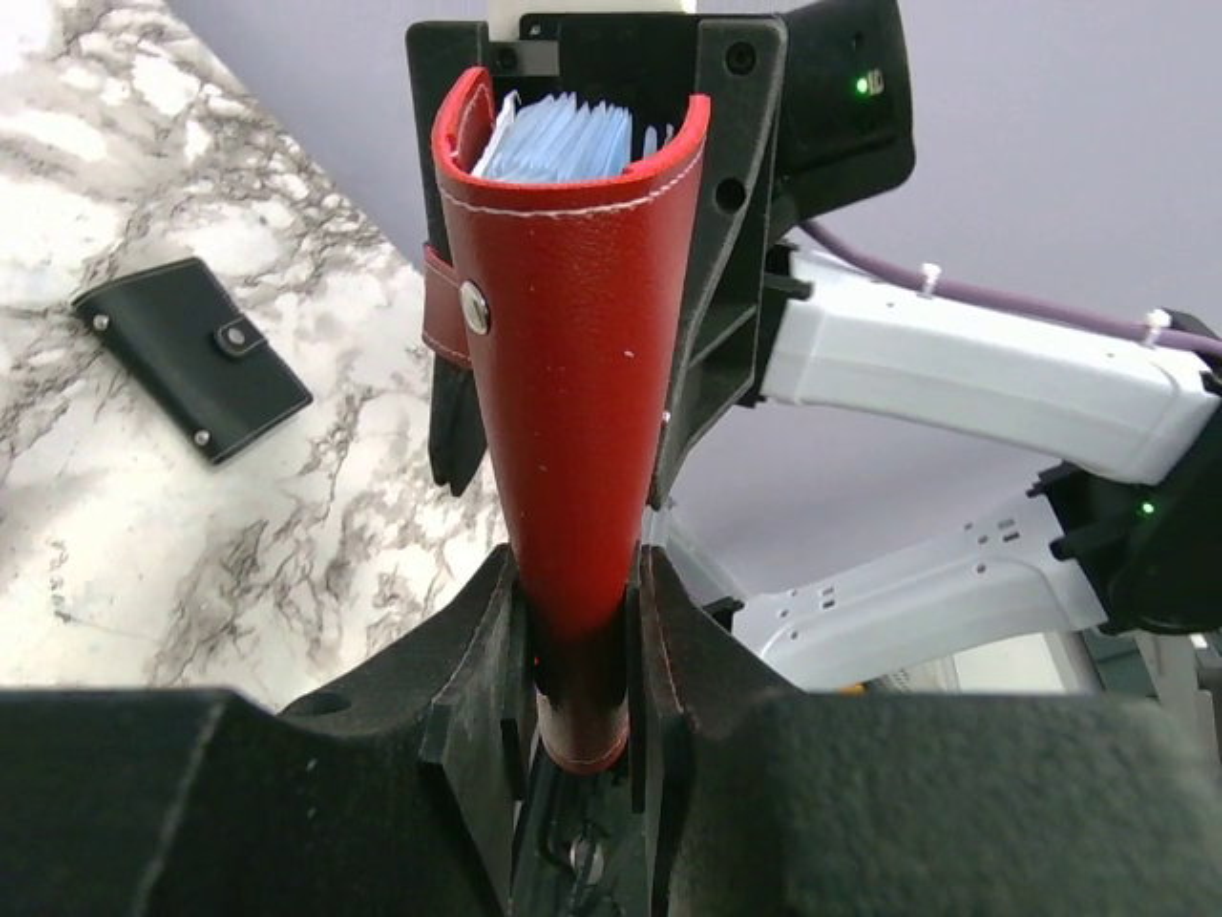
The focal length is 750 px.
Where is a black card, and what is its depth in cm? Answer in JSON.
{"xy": [167, 319], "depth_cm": 39.7}
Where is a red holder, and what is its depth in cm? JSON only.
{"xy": [558, 297], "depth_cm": 8.5}
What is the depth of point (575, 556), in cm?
11.0
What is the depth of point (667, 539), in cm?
76.5
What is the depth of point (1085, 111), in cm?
52.9
